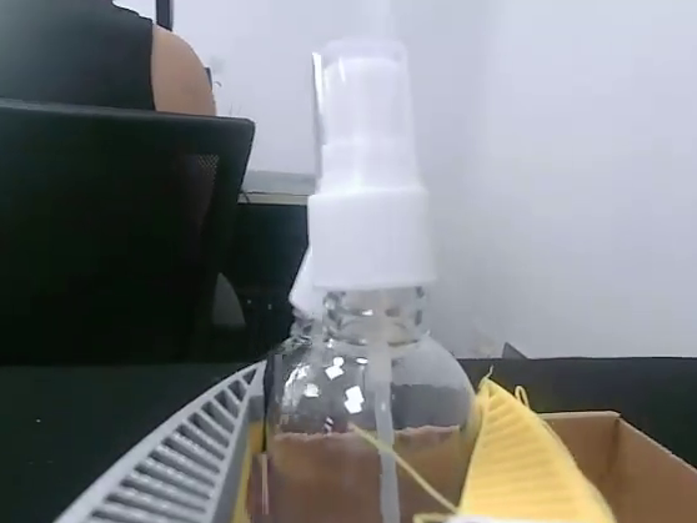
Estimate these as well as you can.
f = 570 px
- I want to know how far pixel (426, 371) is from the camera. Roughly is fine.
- 4 inches.
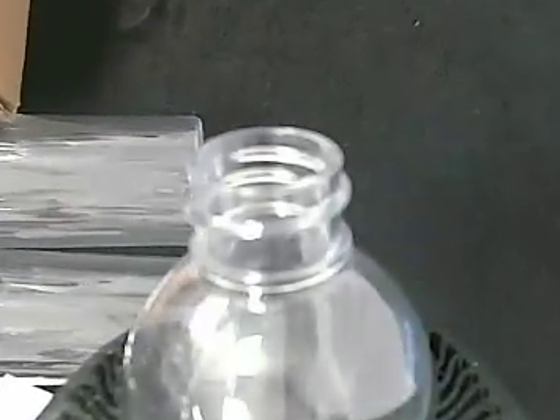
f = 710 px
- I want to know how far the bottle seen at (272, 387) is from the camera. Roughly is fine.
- 4 inches.
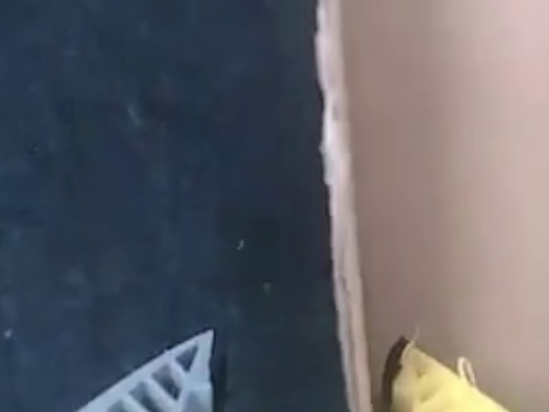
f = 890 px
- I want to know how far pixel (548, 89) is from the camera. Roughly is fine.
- 6 inches.
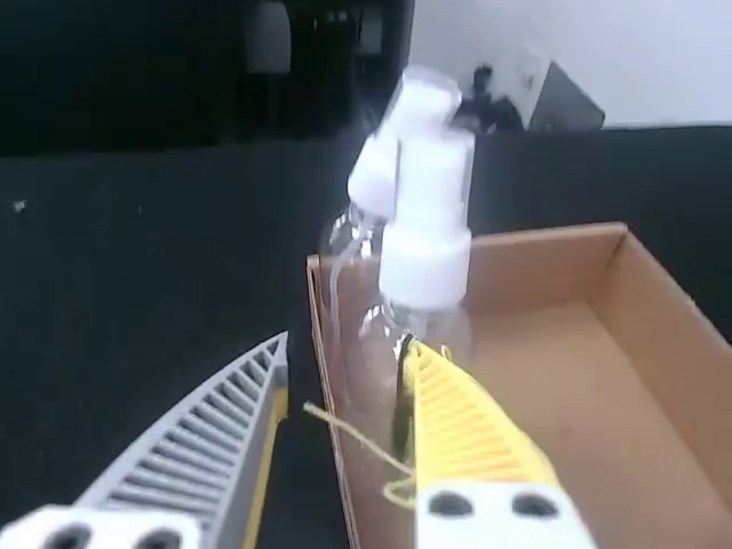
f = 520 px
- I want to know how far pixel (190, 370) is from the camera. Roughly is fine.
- 10 inches.
